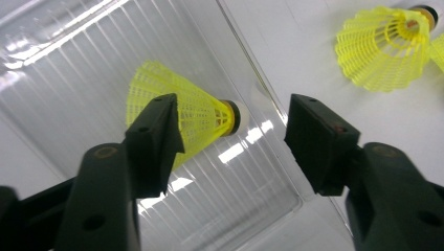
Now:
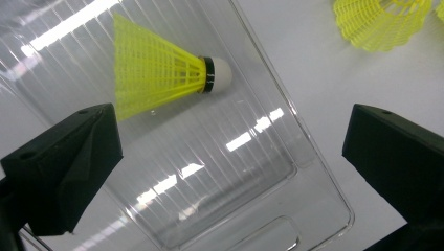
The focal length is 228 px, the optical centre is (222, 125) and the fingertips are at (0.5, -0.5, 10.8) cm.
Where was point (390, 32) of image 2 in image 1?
[388, 73]
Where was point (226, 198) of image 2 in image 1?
[233, 232]
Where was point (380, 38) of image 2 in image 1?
[380, 78]
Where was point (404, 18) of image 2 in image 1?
[401, 60]
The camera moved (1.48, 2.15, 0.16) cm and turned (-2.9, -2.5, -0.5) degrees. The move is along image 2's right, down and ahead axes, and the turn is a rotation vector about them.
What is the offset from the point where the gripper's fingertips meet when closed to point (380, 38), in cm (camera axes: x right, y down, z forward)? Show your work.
Match in image 1: (380, 78)
Lens distortion: small
With the camera's turn undone = (380, 78) rotated by (2.9, 2.5, 0.5) degrees = (398, 66)
Disparity in y = 66 - 38 = 28 px
Pixels from centre = 66 - 125 = -59 px
Depth = (focal length × move down - pixels from centre × move ahead) / disparity = (228 × 2.15 - (-59) × 0.16) / 28 = (490.2 - (-9.44)) / 28 = 499.64 / 28 = 17.8 cm
Right of the camera ≈ 12.5 cm
Down from the camera ≈ -6.9 cm
From the fingertips = (right, down, depth) - fingertips = (12.5, -6.9, 17.8) - (0.5, -0.5, 10.8) = (12.0, -6.4, 7.0) cm
Between the fingers? no
